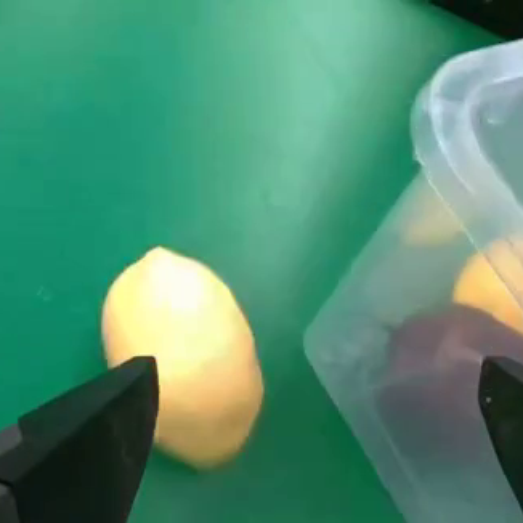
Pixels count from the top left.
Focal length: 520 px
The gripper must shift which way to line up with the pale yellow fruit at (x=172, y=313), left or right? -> left
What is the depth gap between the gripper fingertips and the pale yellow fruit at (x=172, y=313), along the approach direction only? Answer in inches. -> 2.9
